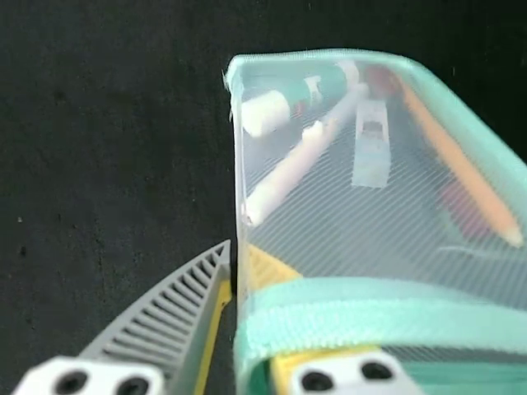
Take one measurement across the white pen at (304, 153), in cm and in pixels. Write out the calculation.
True span ≈ 1.6 cm
Opposite edges: (295, 145), (315, 162)
Span in pixels = √((315 − 295)² + (162 − 145)²) = 26 px
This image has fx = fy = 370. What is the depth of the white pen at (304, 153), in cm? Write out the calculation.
Distance = focal length × true span ÷ span in pixels = 370 × 1.6 ÷ 26 = 22.8 cm
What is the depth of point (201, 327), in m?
0.10
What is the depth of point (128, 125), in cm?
27.4
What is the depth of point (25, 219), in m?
0.29
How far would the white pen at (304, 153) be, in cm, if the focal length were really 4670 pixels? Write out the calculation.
Distance = focal length × true span ÷ span in pixels = 4670 × 1.6 ÷ 26 = 287.4 cm
